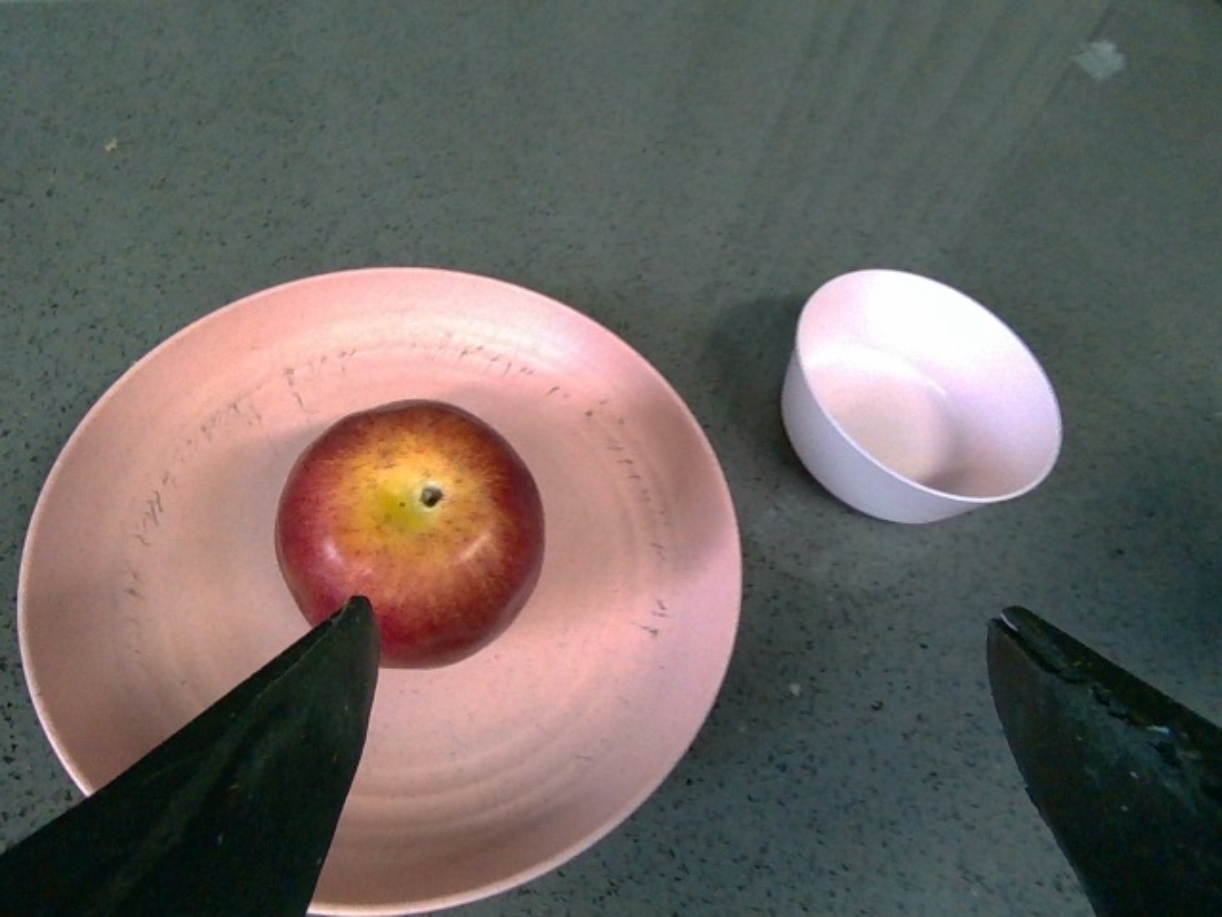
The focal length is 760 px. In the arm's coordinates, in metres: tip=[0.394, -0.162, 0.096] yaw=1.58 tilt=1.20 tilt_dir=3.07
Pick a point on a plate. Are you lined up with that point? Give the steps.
Plate: pixel (506, 755)
Where the gripper would land if lowered vertically: (530, 851)
Gap right in the image ≈ -0.007 m
Gap up in the image ≈ 0.030 m
Image right, in the arm's axes = (cos(yaw), sin(yaw)) = (cos(1.58), sin(1.58)) = (-0.009, 1.000)
Image up, in the arm's axes = (-sin(yaw), cos(yaw)) = (-1.000, -0.009)
Move = gap right × image right + gap up × image up = -0.007 × (-0.009, 1.000) + 0.030 × (-1.000, -0.009) = (-0.030, -0.007) m
Target = tip + move = (0.394, -0.162) + (-0.030, -0.007) = (0.364, -0.169) m
Distance to move = √((-0.030)² + (-0.007)²) = 0.031 m
Lined up (within 0.02 m)? 0.031 ≥ 0.02, so no
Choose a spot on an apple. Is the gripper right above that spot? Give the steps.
Apple: pixel (409, 511)
Where the gripper would land if lowered vertically: (530, 851)
Gap right in the image ≈ -0.044 m
Gap up in the image ≈ 0.068 m
Image right, in the arm's axes = (cos(yaw), sin(yaw)) = (cos(1.58), sin(1.58)) = (-0.009, 1.000)
Image up, in the arm's axes = (-sin(yaw), cos(yaw)) = (-1.000, -0.009)
Move = gap right × image right + gap up × image up = -0.044 × (-0.009, 1.000) + 0.068 × (-1.000, -0.009) = (-0.068, -0.045) m
Target = tip + move = (0.394, -0.162) + (-0.068, -0.045) = (0.326, -0.207) m
Distance to move = √((-0.068)² + (-0.045)²) = 0.082 m
Lined up (within 0.02 m)? 0.082 ≥ 0.02, so no
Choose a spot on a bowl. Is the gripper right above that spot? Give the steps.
Bowl: pixel (919, 409)
Where the gripper would land if lowered vertically: (530, 851)
Gap right in the image ≈ 0.170 m
Gap up in the image ≈ 0.199 m
Image right, in the arm's axes = (cos(yaw), sin(yaw)) = (cos(1.58), sin(1.58)) = (-0.009, 1.000)
Image up, in the arm's axes = (-sin(yaw), cos(yaw)) = (-1.000, -0.009)
Move = gap right × image right + gap up × image up = 0.170 × (-0.009, 1.000) + 0.199 × (-1.000, -0.009) = (-0.201, 0.168) m
Target = tip + move = (0.394, -0.162) + (-0.201, 0.168) = (0.193, 0.006) m
Distance to move = √((-0.201)² + 0.168²) = 0.262 m
Lined up (within 0.02 m)? 0.262 ≥ 0.02, so no
